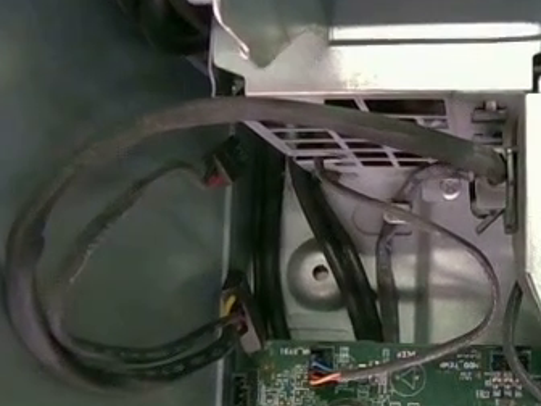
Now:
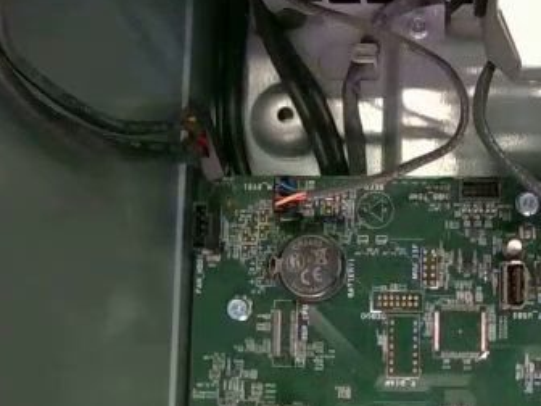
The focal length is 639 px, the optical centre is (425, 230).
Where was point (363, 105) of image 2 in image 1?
[396, 261]
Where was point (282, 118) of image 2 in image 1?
[317, 275]
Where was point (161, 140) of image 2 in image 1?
[202, 349]
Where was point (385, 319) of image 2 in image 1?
out of view
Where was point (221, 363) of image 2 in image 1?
out of view
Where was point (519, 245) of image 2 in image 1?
out of view
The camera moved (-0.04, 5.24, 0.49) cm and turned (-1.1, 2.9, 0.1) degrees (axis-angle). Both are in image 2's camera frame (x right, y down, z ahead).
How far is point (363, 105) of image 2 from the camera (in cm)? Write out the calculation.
Same point in image 1: (396, 261)
Lens distortion: small
With the camera's turn undone = (396, 261) rotated by (1.1, -2.9, -0.1) degrees = (364, 249)
Shift in y = 249 − 105 = 144 px
Pixels from centre = 249 − 230 = 19 px
Depth = (focal length × move down − pixels from centre × move ahead) ÷ shift = (639 × 5.24 − 19 × 0.49) ÷ 144 = (3348.36 − 9.31) ÷ 144 = 3339.05 ÷ 144 = 23.2 cm
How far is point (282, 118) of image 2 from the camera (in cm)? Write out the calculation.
Same point in image 1: (317, 275)
Lens distortion: small
With the camera's turn undone = (317, 275) rotated by (1.1, -2.9, -0.1) degrees = (284, 263)
Shift in y = 263 − 118 = 145 px
Pixels from centre = 263 − 230 = 33 px
Depth = (focal length × move down − pixels from centre × move ahead) ÷ shift = (639 × 5.24 − 33 × 0.49) ÷ 145 = (3348.36 − 16.17) ÷ 145 = 3332.19 ÷ 145 = 23.0 cm
